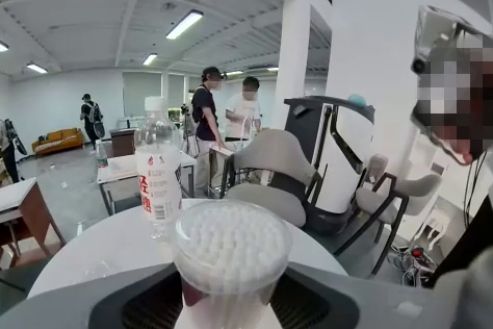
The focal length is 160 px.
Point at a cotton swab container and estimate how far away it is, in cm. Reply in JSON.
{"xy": [231, 248], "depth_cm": 7.8}
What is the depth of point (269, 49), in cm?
334.6
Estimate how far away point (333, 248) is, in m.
1.105
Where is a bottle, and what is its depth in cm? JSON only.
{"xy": [157, 135], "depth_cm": 18.3}
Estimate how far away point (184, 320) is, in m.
0.148
